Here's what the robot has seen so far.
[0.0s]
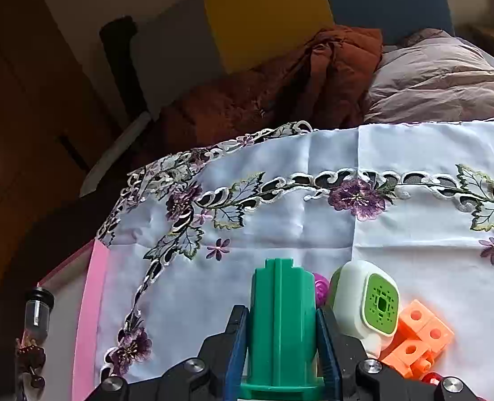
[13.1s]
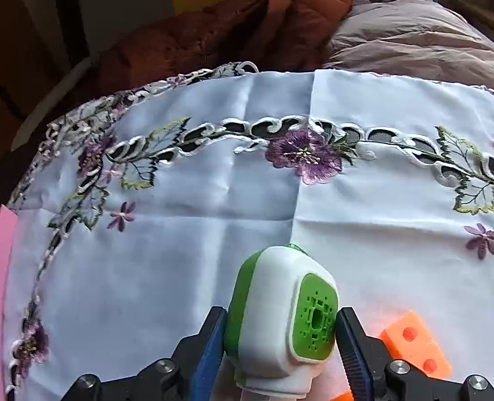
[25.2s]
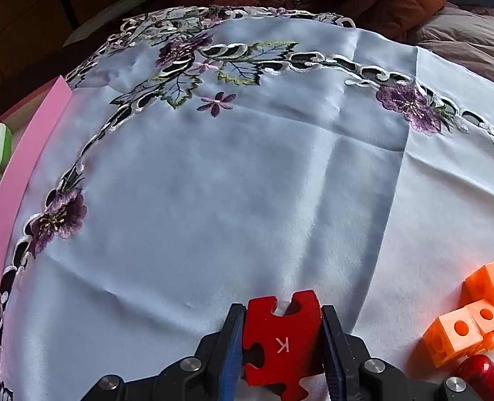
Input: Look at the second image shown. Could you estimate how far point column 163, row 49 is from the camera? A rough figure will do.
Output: 54 centimetres
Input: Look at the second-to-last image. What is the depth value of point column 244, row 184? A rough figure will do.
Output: 20 centimetres
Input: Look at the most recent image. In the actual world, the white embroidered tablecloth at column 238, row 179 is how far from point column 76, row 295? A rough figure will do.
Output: 11 centimetres
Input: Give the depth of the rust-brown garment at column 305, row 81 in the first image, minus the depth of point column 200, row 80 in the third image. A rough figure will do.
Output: 31 centimetres
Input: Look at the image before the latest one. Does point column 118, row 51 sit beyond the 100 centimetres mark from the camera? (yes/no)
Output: no
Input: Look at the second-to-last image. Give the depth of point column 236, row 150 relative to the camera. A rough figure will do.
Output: 22 centimetres
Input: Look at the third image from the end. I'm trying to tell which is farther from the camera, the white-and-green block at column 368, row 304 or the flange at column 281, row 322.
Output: the white-and-green block
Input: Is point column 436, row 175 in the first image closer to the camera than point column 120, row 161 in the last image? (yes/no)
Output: no
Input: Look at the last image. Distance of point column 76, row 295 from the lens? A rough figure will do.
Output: 13 centimetres
